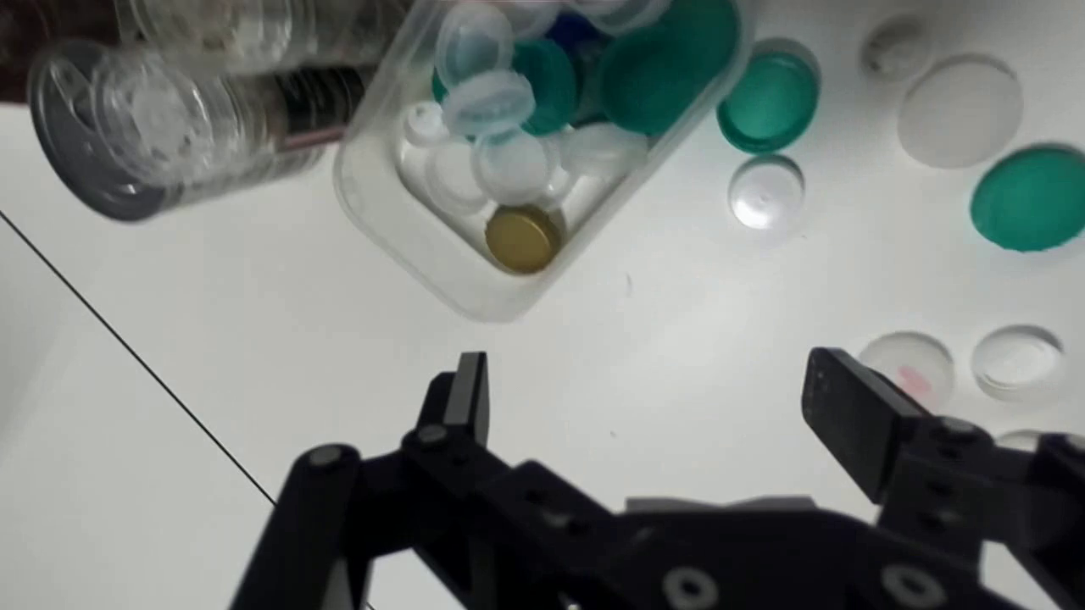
farther from camera (the translucent disc vs the bowl): bowl
estimated width of the white cap (centimetres): 3.2
distance between the white cap @ [767, 193] and the bowl @ [415, 241] (centimetres): 17.9
lens-to-white cap distance (centimetres): 26.1
